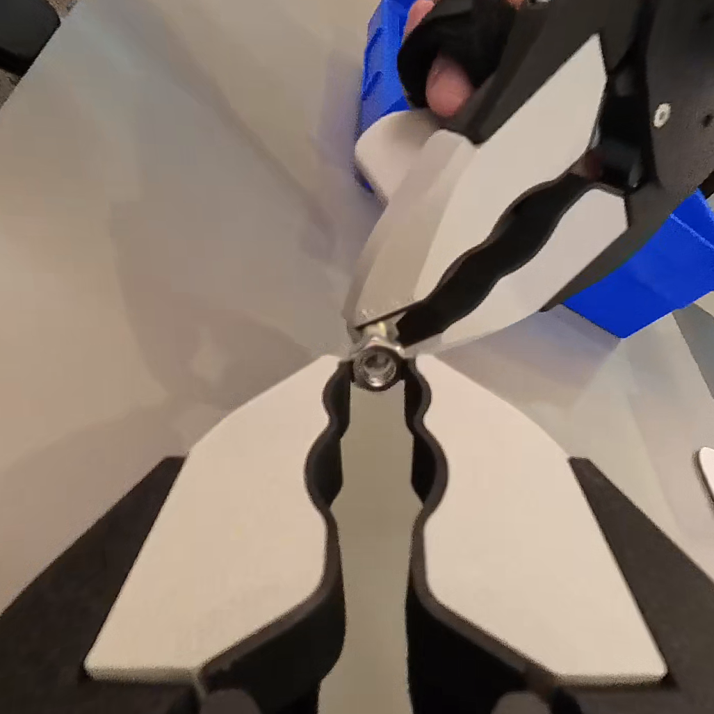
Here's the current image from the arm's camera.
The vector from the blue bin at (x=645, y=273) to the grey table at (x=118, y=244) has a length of 14.2 in.
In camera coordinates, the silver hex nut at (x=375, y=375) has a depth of 5.6 in.
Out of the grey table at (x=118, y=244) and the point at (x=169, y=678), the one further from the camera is the grey table at (x=118, y=244).
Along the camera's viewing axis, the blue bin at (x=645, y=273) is 16.4 in out.
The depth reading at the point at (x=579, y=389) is 15.3 in.
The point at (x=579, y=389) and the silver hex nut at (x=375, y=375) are 11.4 in apart.
